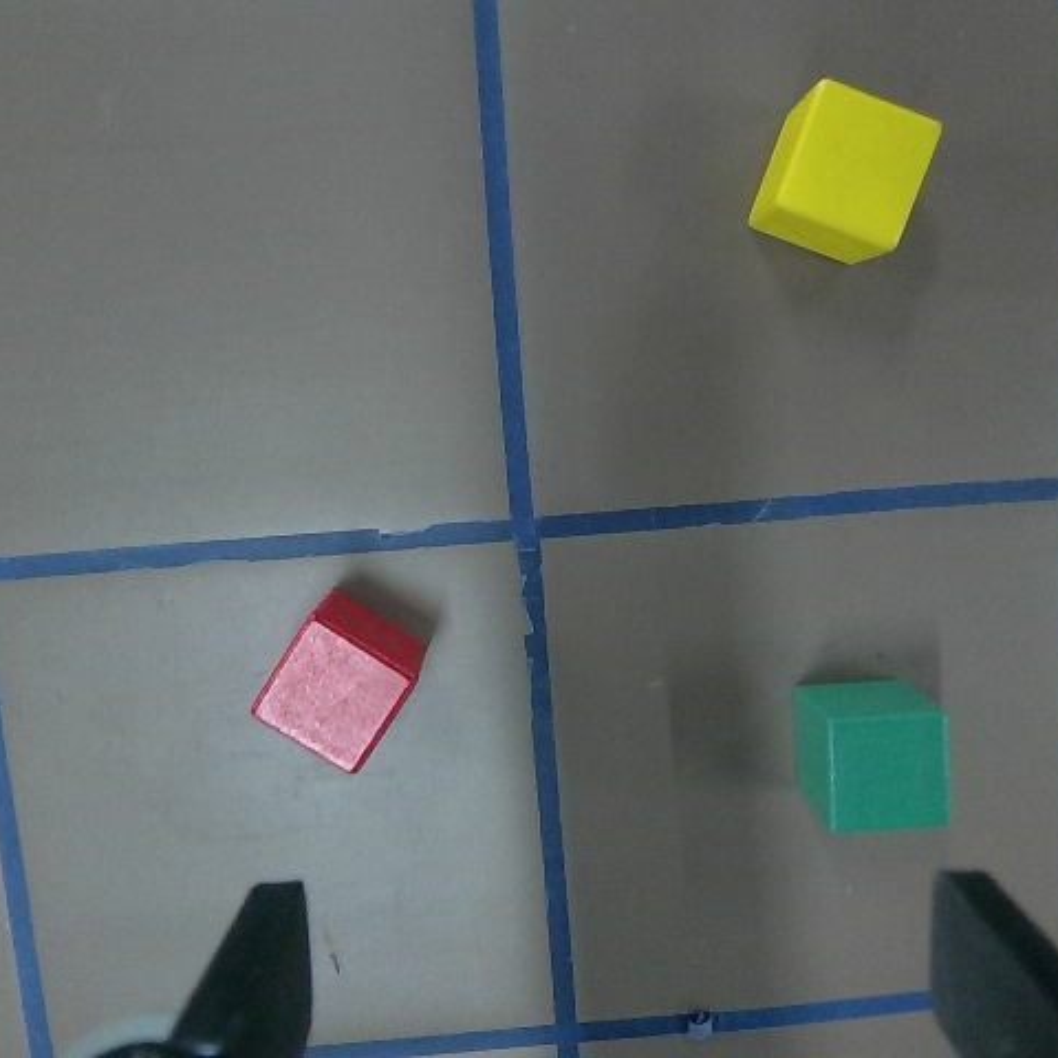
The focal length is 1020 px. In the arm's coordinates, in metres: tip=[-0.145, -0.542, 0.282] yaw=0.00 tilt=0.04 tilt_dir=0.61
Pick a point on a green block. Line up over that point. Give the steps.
Green block: pixel (871, 739)
Spot straight below the gripper: (543, 607)
Error right in the picture ≈ 0.128 m
Error up in the picture ≈ -0.048 m
Picture right, in the arm's axes = (cos(yaw), sin(yaw)) = (cos(0.00), sin(0.00)) = (1.000, 0.000)
Picture up, in the arm's axes = (-sin(yaw), cos(yaw)) = (0.000, 1.000)
Move = error right × picture right + error up × picture up = 0.128 × (1.000, 0.000) + (-0.048) × (0.000, 1.000) = (0.128, -0.048) m
Goal = tip + move = (-0.145, -0.542) + (0.128, -0.048) = (-0.017, -0.590) m
Distance to move = √(0.128² + (-0.048)²) = 0.137 m
Lined up already (within 0.02 m)? 0.137 ≥ 0.02, so no
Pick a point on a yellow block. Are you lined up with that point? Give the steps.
Yellow block: pixel (851, 155)
Spot straight below the gripper: (543, 607)
Error right in the picture ≈ 0.116 m
Error up in the picture ≈ 0.175 m
Picture right, in the arm's axes = (cos(yaw), sin(yaw)) = (cos(0.00), sin(0.00)) = (1.000, 0.000)
Picture up, in the arm's axes = (-sin(yaw), cos(yaw)) = (0.000, 1.000)
Move = error right × picture right + error up × picture up = 0.116 × (1.000, 0.000) + 0.175 × (0.000, 1.000) = (0.116, 0.175) m
Goal = tip + move = (-0.145, -0.542) + (0.116, 0.175) = (-0.029, -0.367) m
Distance to move = √(0.116² + 0.175²) = 0.210 m
Lined up (within 0.02 m)? 0.210 ≥ 0.02, so no
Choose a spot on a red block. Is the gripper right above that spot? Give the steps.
Red block: pixel (333, 695)
Spot straight below the gripper: (543, 607)
Error right in the picture ≈ -0.083 m
Error up in the picture ≈ -0.024 m
Picture right, in the arm's axes = (cos(yaw), sin(yaw)) = (cos(0.00), sin(0.00)) = (1.000, 0.000)
Picture up, in the arm's axes = (-sin(yaw), cos(yaw)) = (0.000, 1.000)
Move = error right × picture right + error up × picture up = -0.083 × (1.000, 0.000) + (-0.024) × (0.000, 1.000) = (-0.083, -0.024) m
Goal = tip + move = (-0.145, -0.542) + (-0.083, -0.024) = (-0.228, -0.566) m
Distance to move = √((-0.083)² + (-0.024)²) = 0.086 m
Lined up (within 0.02 m)? 0.086 ≥ 0.02, so no
